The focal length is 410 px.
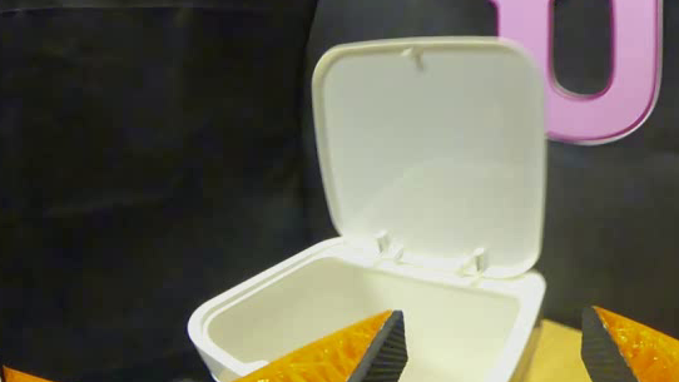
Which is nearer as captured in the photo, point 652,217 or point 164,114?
point 652,217

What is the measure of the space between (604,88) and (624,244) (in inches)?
10.30

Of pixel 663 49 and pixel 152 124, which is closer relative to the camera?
pixel 663 49

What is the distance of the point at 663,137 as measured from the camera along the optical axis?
1.313 ft

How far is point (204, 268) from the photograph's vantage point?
0.992 meters

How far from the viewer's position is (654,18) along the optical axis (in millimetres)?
373

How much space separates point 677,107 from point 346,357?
1.694 feet

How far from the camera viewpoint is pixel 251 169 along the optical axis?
1.004m

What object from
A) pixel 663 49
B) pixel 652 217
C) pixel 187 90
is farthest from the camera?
pixel 187 90

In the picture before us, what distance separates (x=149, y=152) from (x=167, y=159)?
8.1cm

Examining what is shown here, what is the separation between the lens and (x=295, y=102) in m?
1.025

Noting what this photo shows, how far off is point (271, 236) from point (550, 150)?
2.341 feet

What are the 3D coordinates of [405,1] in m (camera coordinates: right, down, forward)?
(0.104, -0.426, 0.741)

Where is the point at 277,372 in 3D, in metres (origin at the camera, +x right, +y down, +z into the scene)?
(-0.024, 0.062, 0.116)

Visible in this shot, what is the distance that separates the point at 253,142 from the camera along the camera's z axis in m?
0.997

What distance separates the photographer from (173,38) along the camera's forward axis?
0.926 m

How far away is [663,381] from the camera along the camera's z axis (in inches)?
2.86

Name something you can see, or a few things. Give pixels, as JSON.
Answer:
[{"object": "lid", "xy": [429, 150]}]
